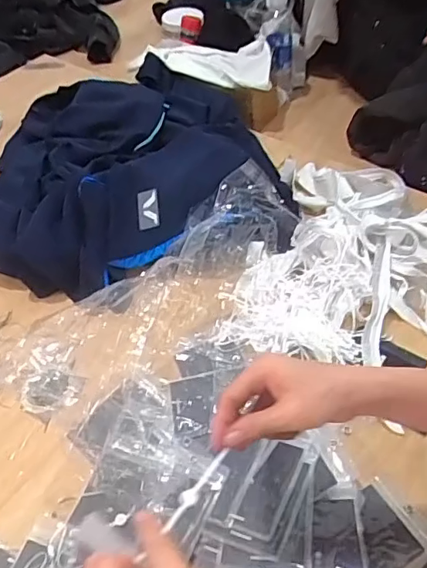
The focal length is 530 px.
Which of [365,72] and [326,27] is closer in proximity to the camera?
[326,27]

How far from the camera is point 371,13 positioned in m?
1.02

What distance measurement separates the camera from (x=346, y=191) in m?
0.77

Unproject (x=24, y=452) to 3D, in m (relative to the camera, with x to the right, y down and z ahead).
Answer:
(-0.213, 0.190, 0.612)

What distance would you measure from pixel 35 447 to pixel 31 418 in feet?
0.12

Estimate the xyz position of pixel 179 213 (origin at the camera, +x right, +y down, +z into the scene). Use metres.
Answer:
(-0.047, -0.098, 0.745)

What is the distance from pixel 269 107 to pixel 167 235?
1.373ft

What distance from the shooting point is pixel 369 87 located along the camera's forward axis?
119.2 cm

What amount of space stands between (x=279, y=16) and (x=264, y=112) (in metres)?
0.18

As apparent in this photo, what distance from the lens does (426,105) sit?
33.23 inches

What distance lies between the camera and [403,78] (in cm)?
88.3

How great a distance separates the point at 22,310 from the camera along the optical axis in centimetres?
75.2

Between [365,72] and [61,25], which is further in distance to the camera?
[61,25]

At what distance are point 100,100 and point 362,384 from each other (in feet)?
2.25

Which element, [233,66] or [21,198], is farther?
[233,66]

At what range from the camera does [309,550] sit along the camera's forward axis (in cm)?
49.2

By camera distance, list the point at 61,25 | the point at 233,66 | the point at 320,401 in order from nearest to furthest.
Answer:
the point at 320,401 → the point at 233,66 → the point at 61,25

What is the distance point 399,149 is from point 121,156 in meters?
0.47

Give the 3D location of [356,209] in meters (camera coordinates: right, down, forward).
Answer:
(0.210, -0.110, 0.768)

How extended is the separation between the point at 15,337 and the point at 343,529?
0.47m

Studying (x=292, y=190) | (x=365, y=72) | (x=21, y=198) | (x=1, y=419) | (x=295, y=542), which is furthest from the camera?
(x=365, y=72)

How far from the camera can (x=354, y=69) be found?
1150 mm

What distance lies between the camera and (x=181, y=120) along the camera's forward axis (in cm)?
87.9
